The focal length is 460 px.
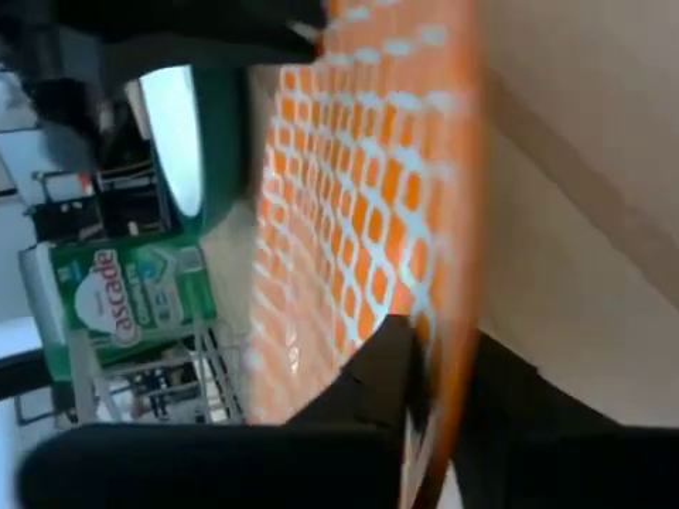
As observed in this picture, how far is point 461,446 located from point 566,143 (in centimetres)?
7.2

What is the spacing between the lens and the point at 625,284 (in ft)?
0.321

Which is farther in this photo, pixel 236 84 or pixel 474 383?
pixel 236 84

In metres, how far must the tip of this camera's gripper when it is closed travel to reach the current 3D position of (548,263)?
0.040

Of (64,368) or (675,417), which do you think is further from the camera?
(64,368)

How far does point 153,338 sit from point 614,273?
593 mm

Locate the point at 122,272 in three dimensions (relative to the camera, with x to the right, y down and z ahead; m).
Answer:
(-0.266, 0.022, 0.588)

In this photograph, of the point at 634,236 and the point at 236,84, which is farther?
the point at 236,84

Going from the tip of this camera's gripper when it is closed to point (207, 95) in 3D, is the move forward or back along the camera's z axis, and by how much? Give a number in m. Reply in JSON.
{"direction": "forward", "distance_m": 0.170}

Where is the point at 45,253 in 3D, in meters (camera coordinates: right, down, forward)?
(-0.338, 0.000, 0.559)

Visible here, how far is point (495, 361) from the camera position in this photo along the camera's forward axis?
0.250ft

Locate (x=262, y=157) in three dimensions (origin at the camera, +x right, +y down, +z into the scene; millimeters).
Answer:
(-49, -63, 304)

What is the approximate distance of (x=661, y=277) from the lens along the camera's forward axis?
90 mm

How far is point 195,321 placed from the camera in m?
0.626

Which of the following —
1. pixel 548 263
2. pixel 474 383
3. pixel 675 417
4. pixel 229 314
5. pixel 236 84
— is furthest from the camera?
pixel 229 314

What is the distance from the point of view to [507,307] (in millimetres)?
134

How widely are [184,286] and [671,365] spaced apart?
0.595 meters

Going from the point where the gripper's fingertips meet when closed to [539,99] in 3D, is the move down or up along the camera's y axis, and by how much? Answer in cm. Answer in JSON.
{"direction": "up", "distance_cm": 5.8}

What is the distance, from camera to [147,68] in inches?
7.24

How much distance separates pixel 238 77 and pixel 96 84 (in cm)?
12.9

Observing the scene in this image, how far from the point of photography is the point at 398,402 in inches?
2.53

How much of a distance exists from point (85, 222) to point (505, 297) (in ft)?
15.462

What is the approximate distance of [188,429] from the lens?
3.7 centimetres

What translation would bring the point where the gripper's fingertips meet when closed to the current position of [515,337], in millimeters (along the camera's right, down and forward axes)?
(33, 5, 26)

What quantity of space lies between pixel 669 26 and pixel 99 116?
209mm

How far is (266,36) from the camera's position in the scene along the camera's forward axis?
18.8cm

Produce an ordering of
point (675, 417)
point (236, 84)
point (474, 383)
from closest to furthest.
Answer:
point (474, 383)
point (675, 417)
point (236, 84)
